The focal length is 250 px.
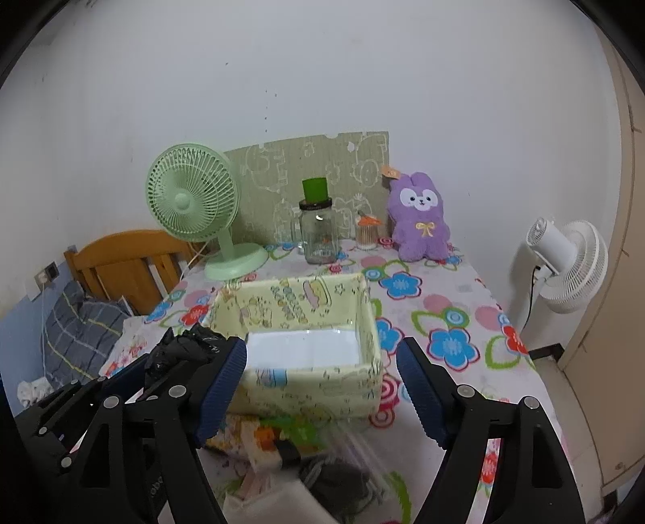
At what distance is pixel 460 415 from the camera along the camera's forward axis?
63 mm

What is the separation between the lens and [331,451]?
0.21 meters

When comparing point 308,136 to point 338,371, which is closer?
point 338,371

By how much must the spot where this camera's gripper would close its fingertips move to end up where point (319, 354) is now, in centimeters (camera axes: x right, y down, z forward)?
(-0.3, 6.9, 19.6)

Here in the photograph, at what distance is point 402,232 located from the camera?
20.40 inches

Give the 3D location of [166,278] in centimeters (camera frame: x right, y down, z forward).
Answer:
(-54.9, 0.9, 76.5)

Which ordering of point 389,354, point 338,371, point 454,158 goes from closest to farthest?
1. point 338,371
2. point 389,354
3. point 454,158

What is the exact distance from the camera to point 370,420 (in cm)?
23.9

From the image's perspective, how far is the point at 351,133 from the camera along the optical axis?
52.9 centimetres

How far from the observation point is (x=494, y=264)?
65.8cm

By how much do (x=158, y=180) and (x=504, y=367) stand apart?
671 millimetres

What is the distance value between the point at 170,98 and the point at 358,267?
27.93 inches

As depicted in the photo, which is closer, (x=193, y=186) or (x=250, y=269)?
(x=193, y=186)

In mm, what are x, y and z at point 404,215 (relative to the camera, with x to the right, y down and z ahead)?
(184, -134, 514)

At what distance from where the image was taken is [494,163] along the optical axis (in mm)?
506

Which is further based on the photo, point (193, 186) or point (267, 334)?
point (193, 186)

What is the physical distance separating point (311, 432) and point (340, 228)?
0.54 m

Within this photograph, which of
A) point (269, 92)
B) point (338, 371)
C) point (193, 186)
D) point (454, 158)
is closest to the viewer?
point (338, 371)

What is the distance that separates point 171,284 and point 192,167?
1.770 ft

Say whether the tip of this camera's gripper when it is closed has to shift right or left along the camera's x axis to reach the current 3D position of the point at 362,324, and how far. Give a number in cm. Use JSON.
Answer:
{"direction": "right", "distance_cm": 4.6}

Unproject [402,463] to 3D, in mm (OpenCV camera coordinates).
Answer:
(82, 188, 187)

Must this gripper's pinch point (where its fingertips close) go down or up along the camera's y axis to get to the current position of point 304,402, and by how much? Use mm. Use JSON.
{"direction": "down", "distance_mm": 88}

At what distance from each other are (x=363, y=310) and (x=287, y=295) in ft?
0.36

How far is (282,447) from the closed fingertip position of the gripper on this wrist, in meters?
0.13

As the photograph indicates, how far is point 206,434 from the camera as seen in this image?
6.2 cm

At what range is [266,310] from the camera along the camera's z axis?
1.126ft

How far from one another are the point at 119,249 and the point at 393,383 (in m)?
0.99
